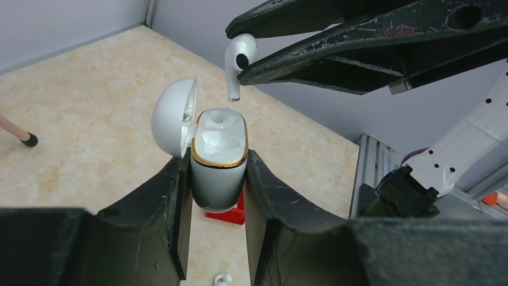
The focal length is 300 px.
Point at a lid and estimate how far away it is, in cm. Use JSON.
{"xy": [172, 117], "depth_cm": 11.6}
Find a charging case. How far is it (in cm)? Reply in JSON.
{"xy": [219, 177], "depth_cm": 11.1}
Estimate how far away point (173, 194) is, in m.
0.091
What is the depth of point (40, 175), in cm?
45.0
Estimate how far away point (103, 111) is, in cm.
59.2
